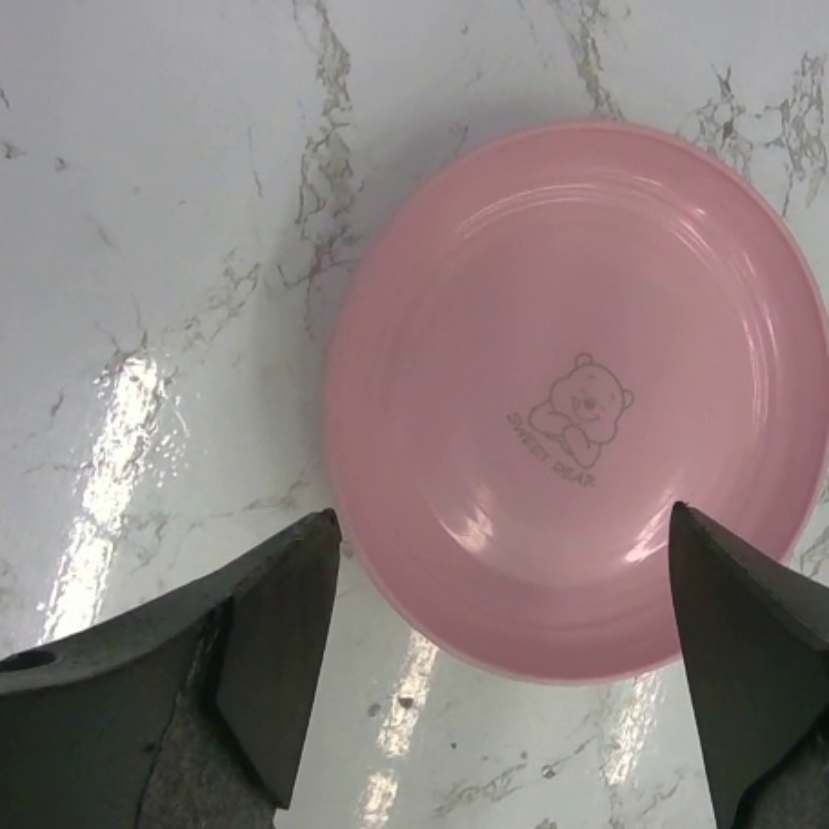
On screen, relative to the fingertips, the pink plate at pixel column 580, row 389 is higher.
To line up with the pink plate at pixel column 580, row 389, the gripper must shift right.
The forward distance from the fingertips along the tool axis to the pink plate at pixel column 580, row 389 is 11.0 centimeters.
